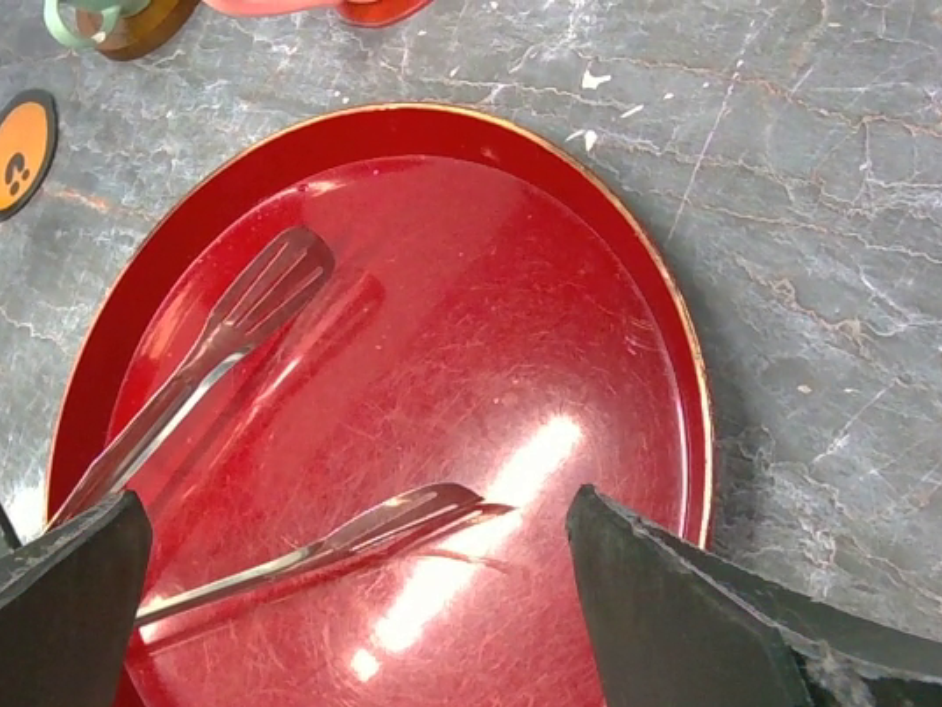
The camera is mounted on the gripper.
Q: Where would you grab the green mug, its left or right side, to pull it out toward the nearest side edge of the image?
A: left
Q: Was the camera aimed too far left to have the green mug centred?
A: no
